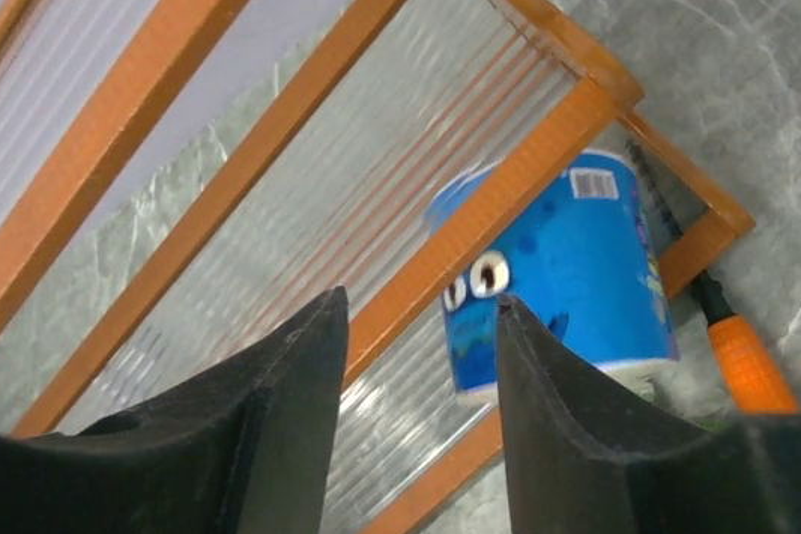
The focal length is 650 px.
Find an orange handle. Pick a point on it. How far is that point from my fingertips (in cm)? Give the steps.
Where the fingertips would meet: pixel (417, 306), depth ≈ 14.9 cm
Orange handle: pixel (761, 391), depth ≈ 32.7 cm
Forward = object depth − fingertip depth = 32.7 − 14.9 = 17.8 cm
Right of the fingertips ≈ 16.6 cm
Down from the fingertips ≈ 6.6 cm
Distance = √(forward² + right² + down²) = √(17.8² + 16.6² + 6.6²) = 25.2 cm
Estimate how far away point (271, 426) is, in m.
0.085
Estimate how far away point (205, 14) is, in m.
0.175
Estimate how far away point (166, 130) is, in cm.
60.9
